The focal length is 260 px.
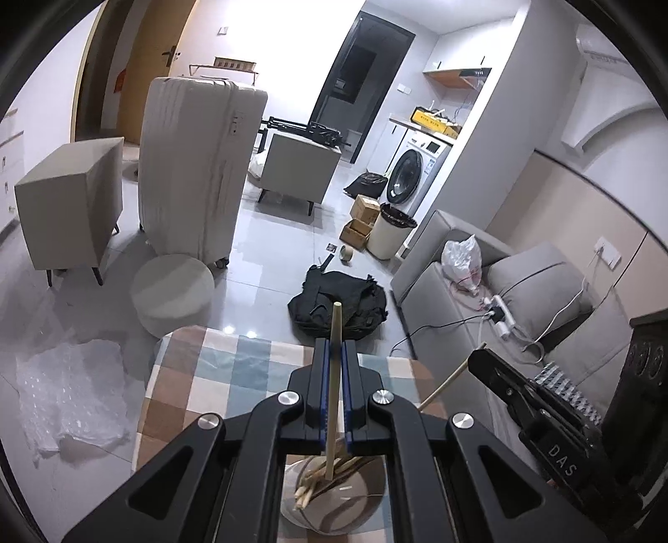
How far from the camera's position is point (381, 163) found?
2752 mm

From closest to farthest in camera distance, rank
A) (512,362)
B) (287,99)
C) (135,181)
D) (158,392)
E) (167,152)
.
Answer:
1. (158,392)
2. (167,152)
3. (512,362)
4. (135,181)
5. (287,99)

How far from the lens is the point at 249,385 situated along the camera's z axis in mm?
393

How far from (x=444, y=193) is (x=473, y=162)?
291 millimetres

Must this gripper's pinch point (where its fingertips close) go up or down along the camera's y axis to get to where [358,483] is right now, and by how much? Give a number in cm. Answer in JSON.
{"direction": "down", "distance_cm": 20.9}

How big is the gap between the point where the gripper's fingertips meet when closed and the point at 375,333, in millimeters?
988

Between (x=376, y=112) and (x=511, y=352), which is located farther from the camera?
(x=376, y=112)

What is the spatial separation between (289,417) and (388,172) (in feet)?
8.22

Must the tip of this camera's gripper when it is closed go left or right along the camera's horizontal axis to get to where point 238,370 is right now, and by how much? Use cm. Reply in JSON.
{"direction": "left", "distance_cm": 16.2}

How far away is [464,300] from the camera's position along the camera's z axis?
34.84 inches

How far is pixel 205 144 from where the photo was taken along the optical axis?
1.928 ft

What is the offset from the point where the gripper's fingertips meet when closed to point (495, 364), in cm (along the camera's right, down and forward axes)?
(10.3, 1.5, 0.4)

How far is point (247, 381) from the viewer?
1.305 feet

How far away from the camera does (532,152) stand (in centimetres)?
119.4

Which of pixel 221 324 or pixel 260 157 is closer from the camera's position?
pixel 221 324

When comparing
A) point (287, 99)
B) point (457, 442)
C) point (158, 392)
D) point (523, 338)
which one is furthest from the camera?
point (287, 99)

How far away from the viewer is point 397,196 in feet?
5.96

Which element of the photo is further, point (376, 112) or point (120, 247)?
point (376, 112)

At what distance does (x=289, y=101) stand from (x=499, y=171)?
1980mm

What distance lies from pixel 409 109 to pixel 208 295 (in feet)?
10.47

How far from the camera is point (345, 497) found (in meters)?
0.23

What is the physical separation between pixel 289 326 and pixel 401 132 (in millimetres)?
2407

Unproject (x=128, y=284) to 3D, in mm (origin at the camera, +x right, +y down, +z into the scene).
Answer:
(-790, -2, 763)

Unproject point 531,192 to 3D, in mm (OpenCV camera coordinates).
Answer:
(1282, -601, 1219)

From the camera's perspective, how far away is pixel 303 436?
0.213 feet

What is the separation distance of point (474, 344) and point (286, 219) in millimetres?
1261

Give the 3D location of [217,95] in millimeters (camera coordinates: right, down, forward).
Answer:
(-310, -509, 497)
